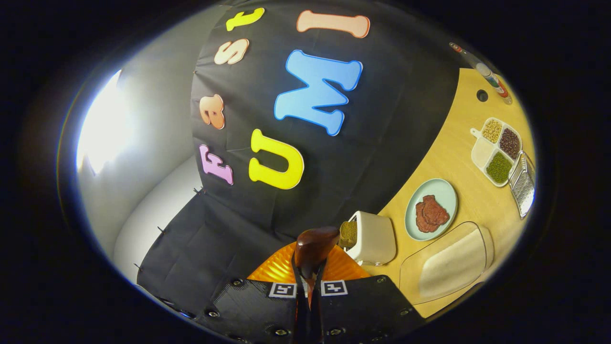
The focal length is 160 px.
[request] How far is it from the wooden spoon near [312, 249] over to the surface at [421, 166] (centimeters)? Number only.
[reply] 58.7
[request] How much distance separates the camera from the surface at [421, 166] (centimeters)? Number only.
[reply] 46.6
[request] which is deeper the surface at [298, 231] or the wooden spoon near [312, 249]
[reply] surface at [298, 231]
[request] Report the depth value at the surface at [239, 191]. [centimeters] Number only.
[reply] 88.4
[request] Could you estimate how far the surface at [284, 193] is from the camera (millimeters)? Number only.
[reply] 809
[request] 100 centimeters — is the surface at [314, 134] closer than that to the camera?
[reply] yes
